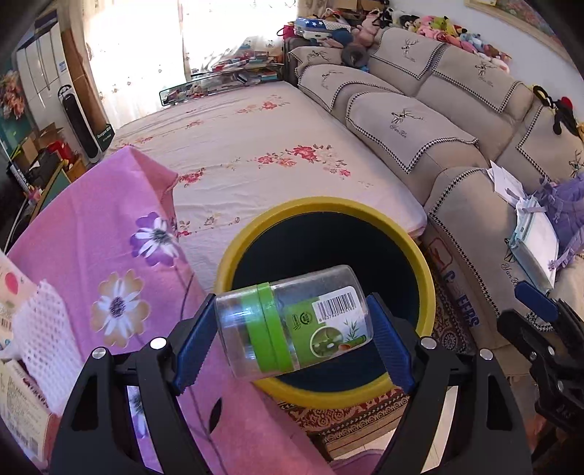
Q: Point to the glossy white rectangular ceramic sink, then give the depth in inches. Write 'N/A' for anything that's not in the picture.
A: N/A
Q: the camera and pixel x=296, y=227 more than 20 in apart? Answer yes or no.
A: No.
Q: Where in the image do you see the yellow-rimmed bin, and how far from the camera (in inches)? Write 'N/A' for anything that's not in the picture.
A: x=425, y=270, 9 in
